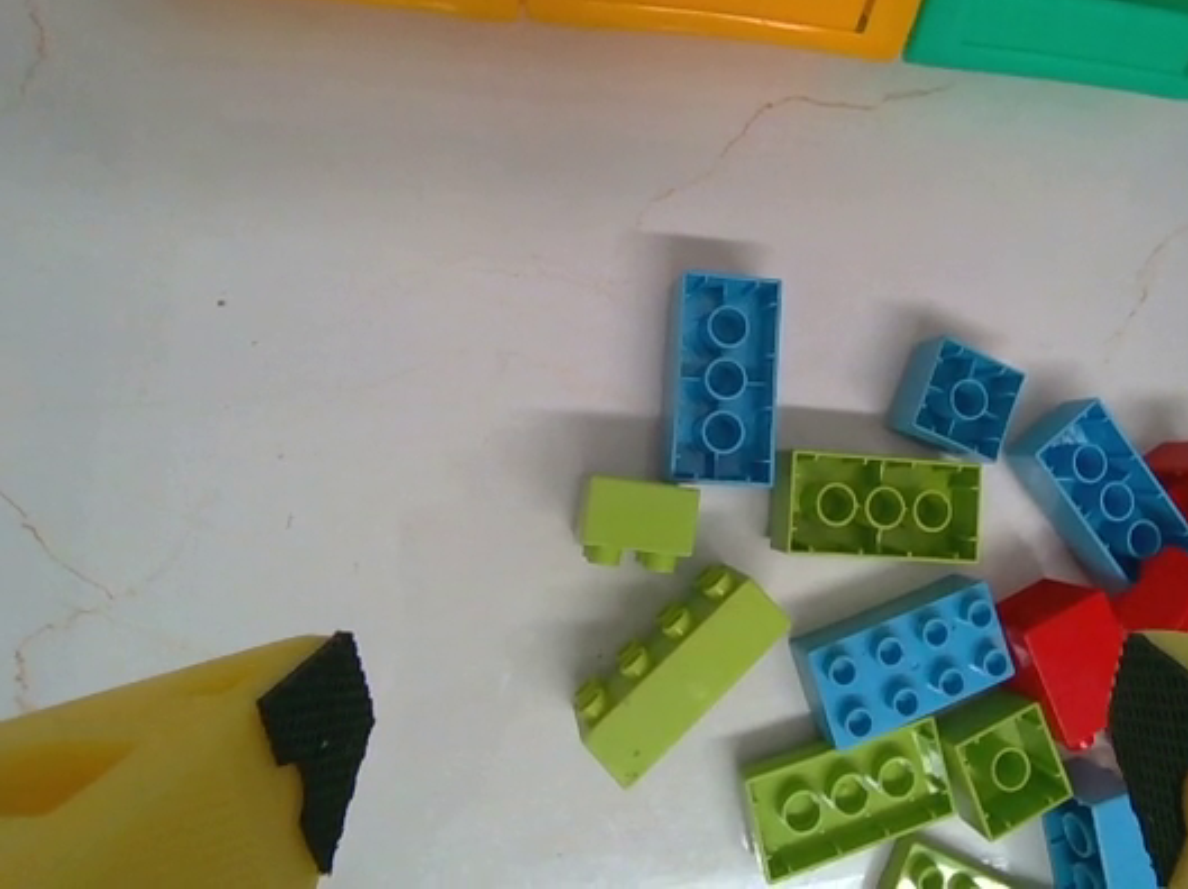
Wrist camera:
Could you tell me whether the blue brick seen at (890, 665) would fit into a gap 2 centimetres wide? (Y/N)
N

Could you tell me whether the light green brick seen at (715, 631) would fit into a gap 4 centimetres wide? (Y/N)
Y

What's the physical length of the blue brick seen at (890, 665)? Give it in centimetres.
6.4

